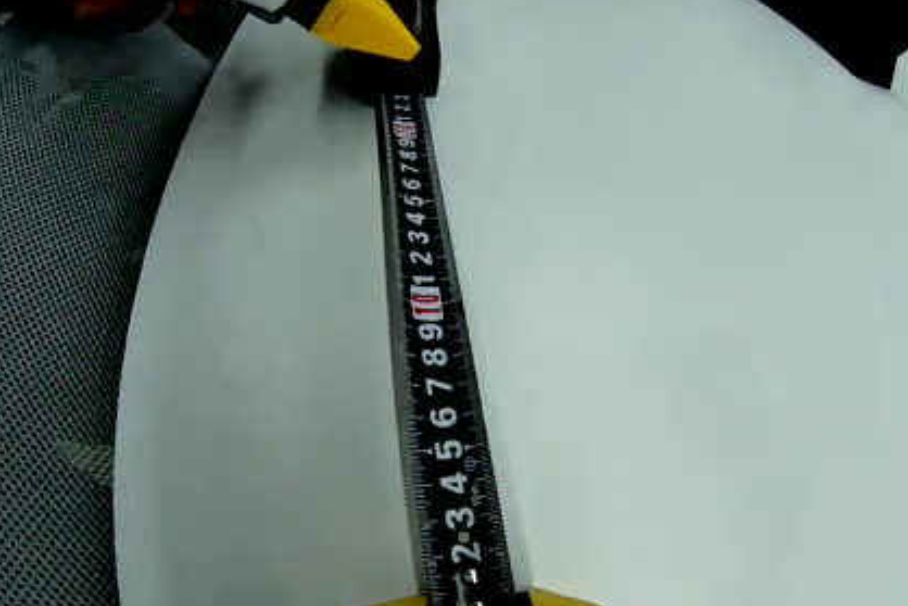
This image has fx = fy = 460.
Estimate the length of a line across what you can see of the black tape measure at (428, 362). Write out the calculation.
Real size: about 2.3 cm
Edges: (394, 369), (469, 356)
Size in pixels = sqrt((469 - 394)^2 + (369 - 356)^2) = 76 px
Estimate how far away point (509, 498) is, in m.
0.134
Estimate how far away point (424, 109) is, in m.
0.195
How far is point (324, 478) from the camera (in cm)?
13.8
